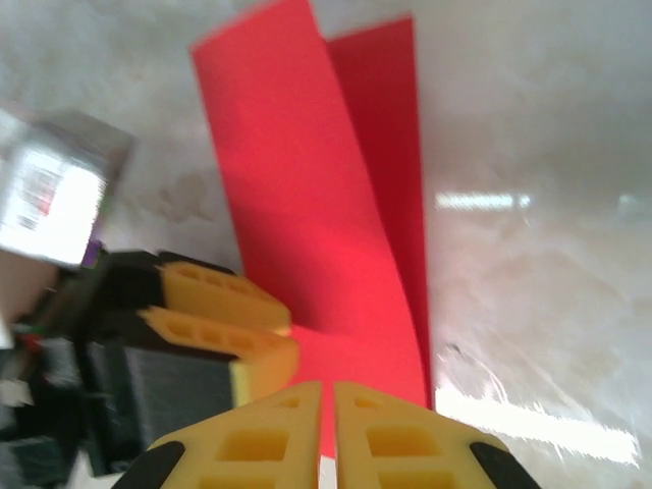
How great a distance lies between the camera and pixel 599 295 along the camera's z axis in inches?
5.33

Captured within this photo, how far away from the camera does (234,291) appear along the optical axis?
0.183 metres

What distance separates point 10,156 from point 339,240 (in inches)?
4.54

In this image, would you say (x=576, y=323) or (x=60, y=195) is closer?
(x=60, y=195)

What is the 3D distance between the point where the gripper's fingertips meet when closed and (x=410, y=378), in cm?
8.6

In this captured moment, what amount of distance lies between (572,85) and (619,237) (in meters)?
0.053

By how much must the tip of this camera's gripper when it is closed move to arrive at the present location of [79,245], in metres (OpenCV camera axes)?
(-0.072, -0.036, 0.021)

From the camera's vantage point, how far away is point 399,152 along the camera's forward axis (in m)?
0.161

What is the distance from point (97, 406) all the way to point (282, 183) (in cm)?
10.8

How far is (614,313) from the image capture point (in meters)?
0.134

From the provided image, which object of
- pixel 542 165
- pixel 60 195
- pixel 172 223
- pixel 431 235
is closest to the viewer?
pixel 60 195

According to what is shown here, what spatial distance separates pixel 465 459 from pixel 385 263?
110 mm

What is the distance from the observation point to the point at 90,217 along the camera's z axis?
0.368ft

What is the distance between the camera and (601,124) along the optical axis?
0.420 feet

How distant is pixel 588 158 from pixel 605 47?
3.4 cm

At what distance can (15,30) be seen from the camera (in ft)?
0.921

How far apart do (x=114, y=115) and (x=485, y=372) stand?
248 millimetres

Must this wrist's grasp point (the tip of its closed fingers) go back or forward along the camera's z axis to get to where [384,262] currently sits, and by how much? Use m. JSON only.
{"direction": "forward", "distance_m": 0.072}

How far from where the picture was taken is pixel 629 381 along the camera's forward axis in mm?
135

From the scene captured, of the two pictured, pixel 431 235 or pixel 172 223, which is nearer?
pixel 431 235

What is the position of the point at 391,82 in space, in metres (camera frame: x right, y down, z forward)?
(0.026, -0.066, 0.159)

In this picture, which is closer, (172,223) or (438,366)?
(438,366)

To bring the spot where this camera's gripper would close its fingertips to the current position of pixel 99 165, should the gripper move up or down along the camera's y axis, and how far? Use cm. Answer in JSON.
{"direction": "up", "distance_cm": 5.8}

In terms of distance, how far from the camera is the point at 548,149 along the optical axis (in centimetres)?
13.6

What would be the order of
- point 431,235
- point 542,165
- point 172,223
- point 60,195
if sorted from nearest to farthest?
point 60,195, point 542,165, point 431,235, point 172,223

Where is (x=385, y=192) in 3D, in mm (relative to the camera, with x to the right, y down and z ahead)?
(25, -24, 167)

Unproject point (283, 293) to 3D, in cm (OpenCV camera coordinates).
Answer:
(-2.1, 2.2, 19.5)
